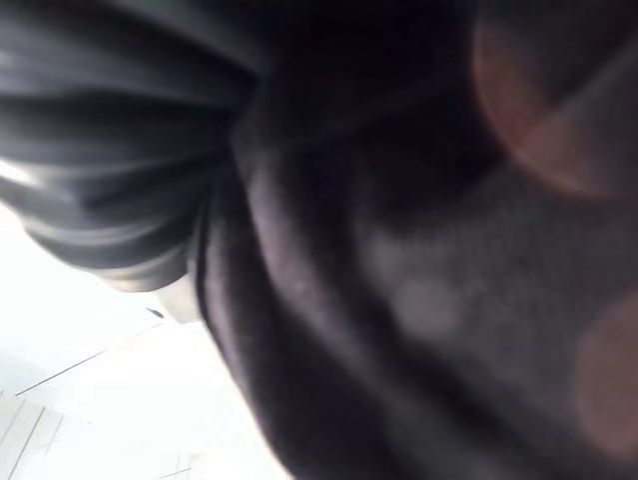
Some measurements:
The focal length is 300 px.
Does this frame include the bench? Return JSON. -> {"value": false}
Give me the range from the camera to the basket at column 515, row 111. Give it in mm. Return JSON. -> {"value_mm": null}
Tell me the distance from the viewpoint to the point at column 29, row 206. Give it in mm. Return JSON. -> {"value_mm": 64}
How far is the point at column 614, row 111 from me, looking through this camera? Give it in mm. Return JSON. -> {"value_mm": 69}
